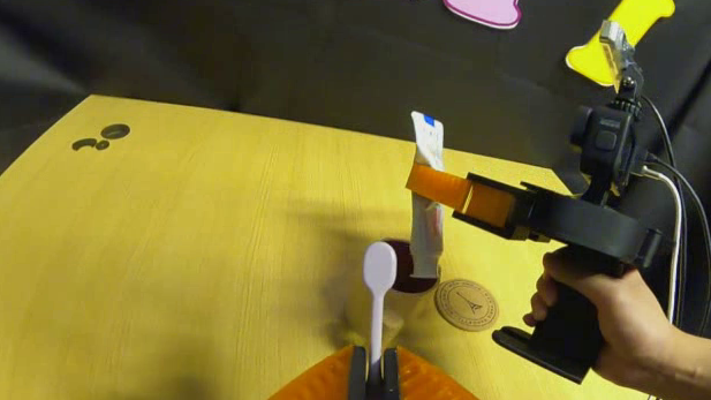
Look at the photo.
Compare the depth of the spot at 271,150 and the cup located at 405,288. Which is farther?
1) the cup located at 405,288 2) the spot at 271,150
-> 2
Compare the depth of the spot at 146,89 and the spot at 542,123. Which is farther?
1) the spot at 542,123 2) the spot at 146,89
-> 1
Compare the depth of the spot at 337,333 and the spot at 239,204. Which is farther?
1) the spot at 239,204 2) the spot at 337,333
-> 1
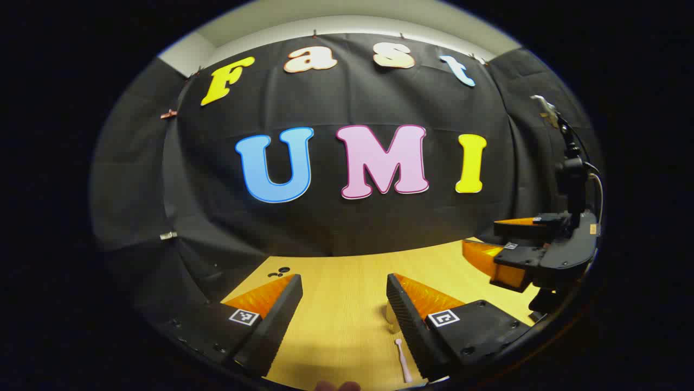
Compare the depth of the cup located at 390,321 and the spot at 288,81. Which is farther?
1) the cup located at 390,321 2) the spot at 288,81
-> 2
